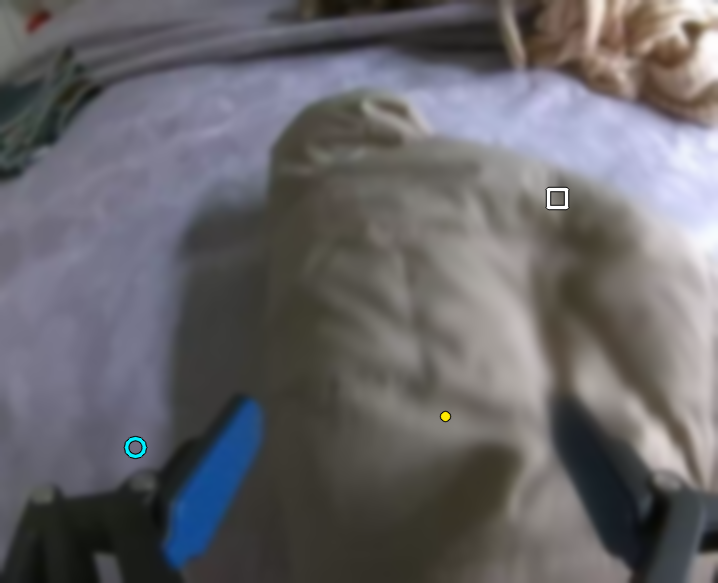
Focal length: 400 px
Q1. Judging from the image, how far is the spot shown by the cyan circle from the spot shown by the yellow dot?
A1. 20.1 cm.

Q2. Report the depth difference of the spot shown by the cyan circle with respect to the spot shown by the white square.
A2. 6.6 cm.

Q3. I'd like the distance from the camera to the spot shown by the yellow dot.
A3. 11.3 cm.

